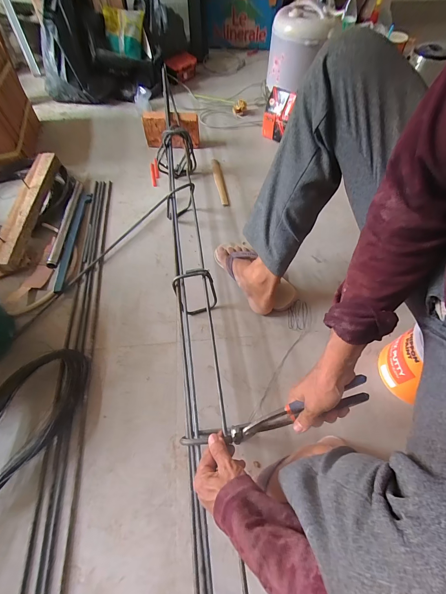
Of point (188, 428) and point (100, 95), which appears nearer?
point (188, 428)

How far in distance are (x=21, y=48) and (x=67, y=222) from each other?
1006 mm

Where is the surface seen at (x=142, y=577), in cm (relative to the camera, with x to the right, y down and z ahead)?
(-13.3, 46.4, 42.5)

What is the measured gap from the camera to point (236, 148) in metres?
1.043

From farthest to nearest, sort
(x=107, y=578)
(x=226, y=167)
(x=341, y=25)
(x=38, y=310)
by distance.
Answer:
(x=341, y=25) > (x=226, y=167) > (x=38, y=310) > (x=107, y=578)

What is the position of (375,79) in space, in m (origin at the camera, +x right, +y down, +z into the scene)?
(0.201, -0.285, 0.365)

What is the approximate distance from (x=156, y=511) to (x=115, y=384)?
0.838ft

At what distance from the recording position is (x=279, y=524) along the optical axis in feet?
1.013

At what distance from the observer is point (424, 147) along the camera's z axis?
25.4 cm

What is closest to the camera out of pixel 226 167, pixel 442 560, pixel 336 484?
pixel 442 560

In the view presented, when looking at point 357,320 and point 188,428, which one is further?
point 188,428

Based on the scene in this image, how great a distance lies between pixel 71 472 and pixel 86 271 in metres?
0.469

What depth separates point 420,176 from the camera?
265 millimetres

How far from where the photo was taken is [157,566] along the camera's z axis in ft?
1.415

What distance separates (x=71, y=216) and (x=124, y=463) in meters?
0.696

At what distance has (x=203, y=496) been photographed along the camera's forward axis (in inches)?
13.80

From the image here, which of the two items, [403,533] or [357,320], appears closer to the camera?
[403,533]

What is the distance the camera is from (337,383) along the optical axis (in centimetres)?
36.4

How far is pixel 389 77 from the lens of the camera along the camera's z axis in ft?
1.196

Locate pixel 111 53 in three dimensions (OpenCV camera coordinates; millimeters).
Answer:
(-398, -865, 1022)

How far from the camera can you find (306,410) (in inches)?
14.71

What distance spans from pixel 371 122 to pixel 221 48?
4.573 feet

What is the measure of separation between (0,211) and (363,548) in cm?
107.4
